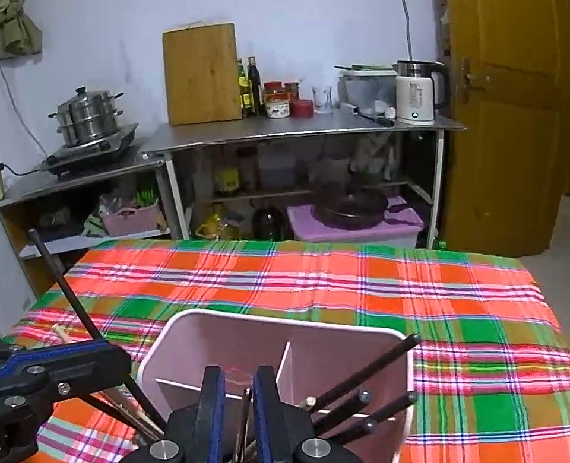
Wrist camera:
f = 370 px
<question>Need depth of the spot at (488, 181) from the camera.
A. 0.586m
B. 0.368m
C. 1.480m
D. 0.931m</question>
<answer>C</answer>
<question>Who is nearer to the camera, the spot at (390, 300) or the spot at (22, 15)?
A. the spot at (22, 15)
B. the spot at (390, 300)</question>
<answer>B</answer>
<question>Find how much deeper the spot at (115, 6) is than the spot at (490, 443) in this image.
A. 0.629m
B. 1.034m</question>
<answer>B</answer>
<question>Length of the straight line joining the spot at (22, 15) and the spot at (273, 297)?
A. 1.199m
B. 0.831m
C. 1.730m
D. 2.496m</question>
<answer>C</answer>
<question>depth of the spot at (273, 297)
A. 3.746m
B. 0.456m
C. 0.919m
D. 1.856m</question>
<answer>B</answer>
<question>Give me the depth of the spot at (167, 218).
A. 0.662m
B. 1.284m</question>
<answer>B</answer>
